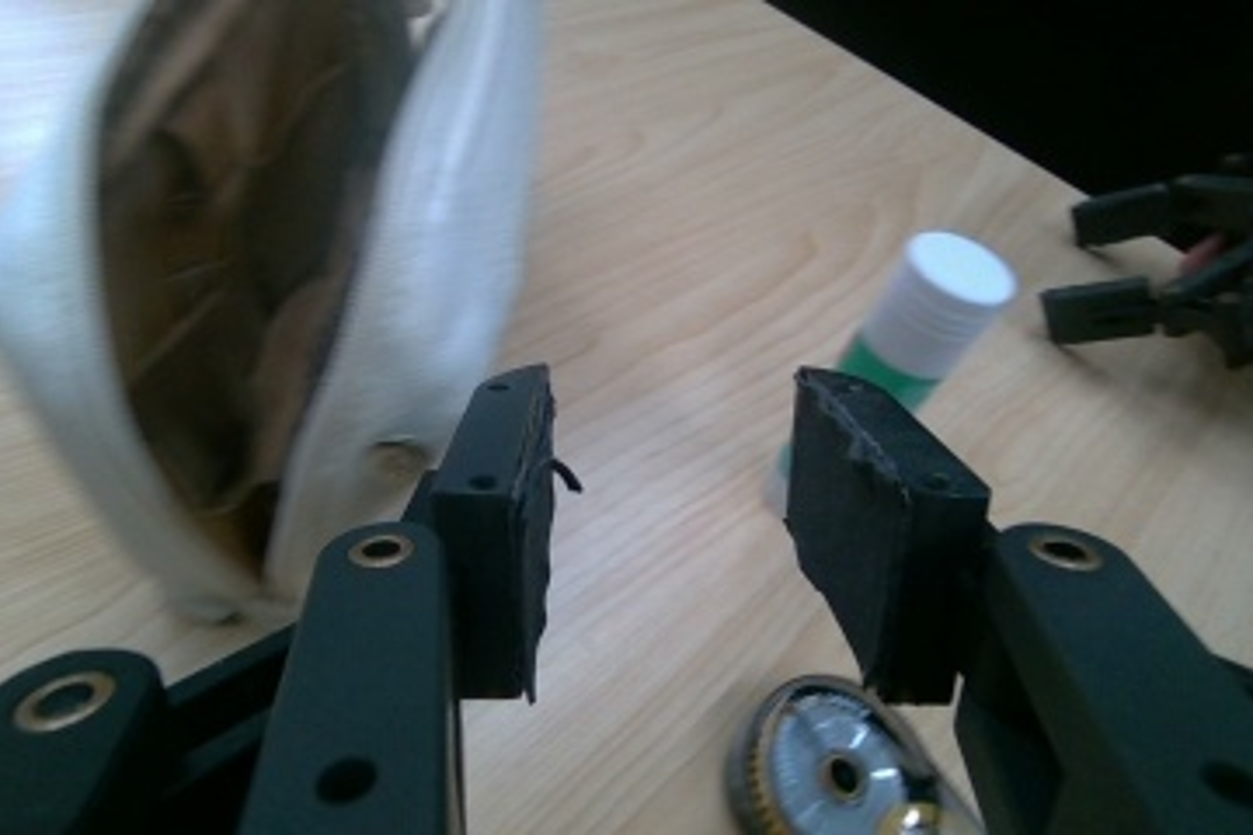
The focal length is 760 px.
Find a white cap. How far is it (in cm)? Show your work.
Location: (955, 287)
Edges: (884, 361), (979, 246)
Span in pixels = √((979 - 884)² + (361 - 246)²) = 149 px
True span ≈ 3.4 cm
Distance = focal length × true span / span in pixels = 760 × 3.4 / 149 = 17.3 cm
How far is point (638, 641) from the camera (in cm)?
20.3
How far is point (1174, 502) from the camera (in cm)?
28.1
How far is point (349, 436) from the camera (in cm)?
12.8
